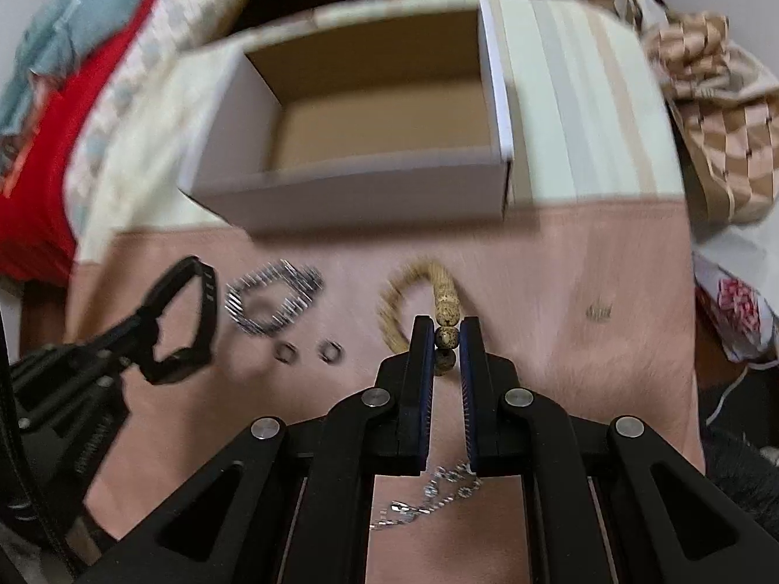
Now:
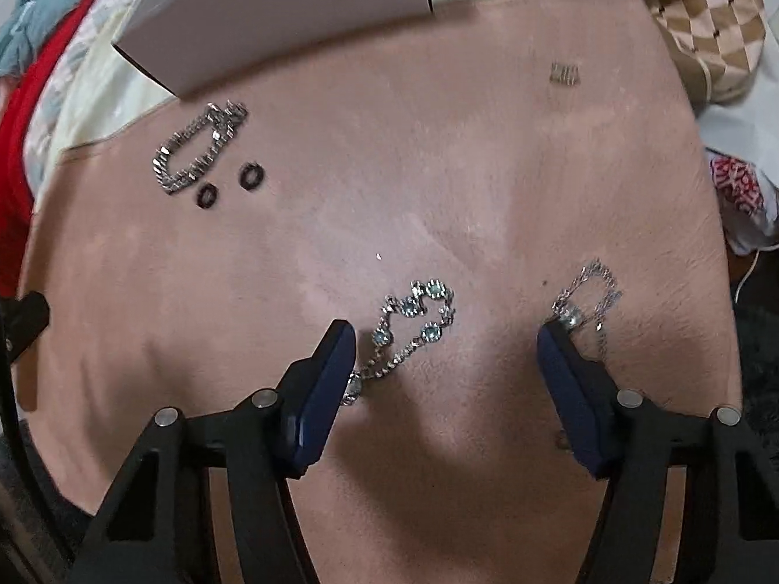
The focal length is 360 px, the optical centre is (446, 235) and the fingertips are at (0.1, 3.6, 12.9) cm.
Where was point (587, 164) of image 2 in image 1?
[596, 393]
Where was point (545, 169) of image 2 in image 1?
[564, 398]
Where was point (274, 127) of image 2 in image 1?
[350, 308]
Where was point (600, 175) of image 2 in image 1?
[604, 400]
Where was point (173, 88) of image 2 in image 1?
[243, 224]
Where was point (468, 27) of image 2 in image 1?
[528, 243]
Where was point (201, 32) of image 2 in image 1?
[280, 201]
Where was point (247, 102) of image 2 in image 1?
[323, 273]
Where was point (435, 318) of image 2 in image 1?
[470, 485]
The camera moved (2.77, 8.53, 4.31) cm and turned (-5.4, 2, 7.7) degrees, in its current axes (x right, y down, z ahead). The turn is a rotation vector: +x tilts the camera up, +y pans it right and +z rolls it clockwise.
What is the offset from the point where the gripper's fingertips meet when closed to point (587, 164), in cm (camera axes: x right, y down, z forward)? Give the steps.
In image 1: (596, 393)
Lens distortion: too large to triangulate
Depth by eye ≈ 13.6 cm
Right of the camera ≈ 5.7 cm
Down from the camera ≈ -2.9 cm
From the fingertips = (right, down, depth) - fingertips = (5.7, -2.9, 13.6) - (0.1, 3.6, 12.9) = (5.6, -6.5, 0.7) cm
Between the fingers? no
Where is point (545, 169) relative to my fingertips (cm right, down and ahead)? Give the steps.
In image 1: (564, 398)
Lens distortion: too large to triangulate
Depth by eye ≈ 13.7 cm
Right of the camera ≈ 3.9 cm
Down from the camera ≈ -2.6 cm
From the fingertips = (right, down, depth) - fingertips = (3.9, -2.6, 13.7) - (0.1, 3.6, 12.9) = (3.8, -6.2, 0.8) cm
Between the fingers? no
